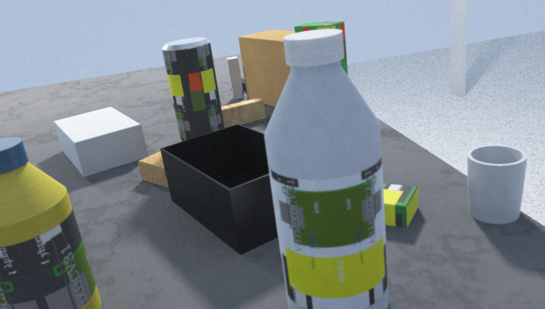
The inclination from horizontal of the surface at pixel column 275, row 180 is 89 degrees.
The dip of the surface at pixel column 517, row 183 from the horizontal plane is 87 degrees.
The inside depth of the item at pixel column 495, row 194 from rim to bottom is 1.7 in.
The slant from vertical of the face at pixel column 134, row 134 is 0 degrees.
